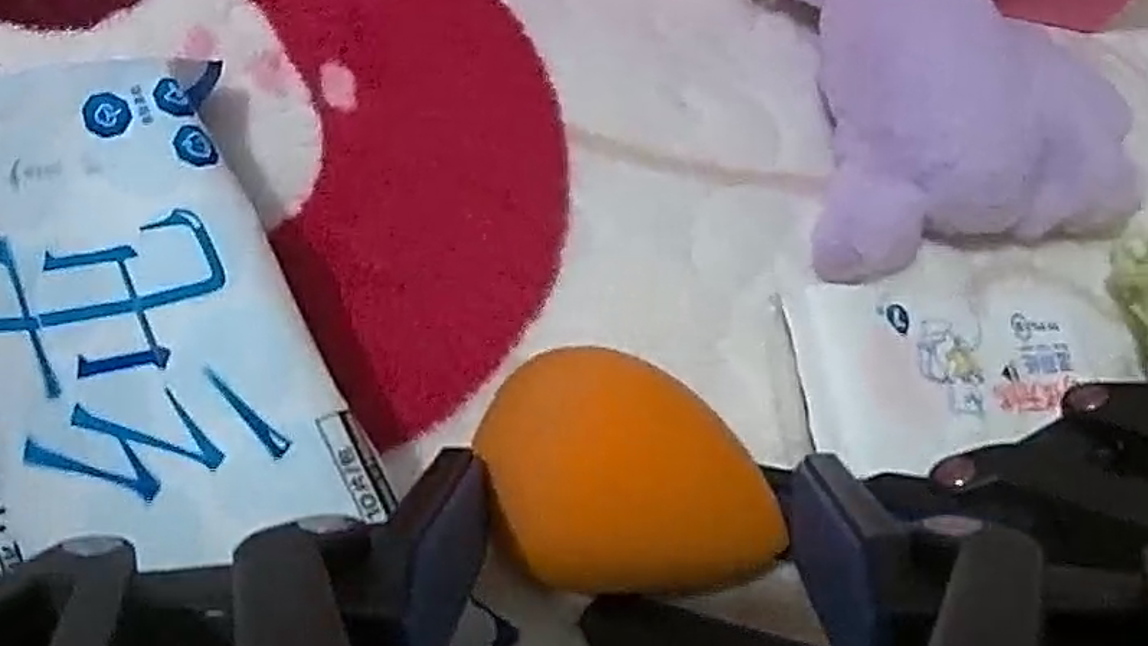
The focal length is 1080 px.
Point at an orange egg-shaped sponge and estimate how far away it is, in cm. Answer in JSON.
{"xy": [622, 485], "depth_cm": 14.5}
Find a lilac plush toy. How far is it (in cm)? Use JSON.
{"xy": [967, 120], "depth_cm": 24.4}
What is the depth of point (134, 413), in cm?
13.5
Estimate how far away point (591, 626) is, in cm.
16.1
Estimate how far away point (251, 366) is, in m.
0.147
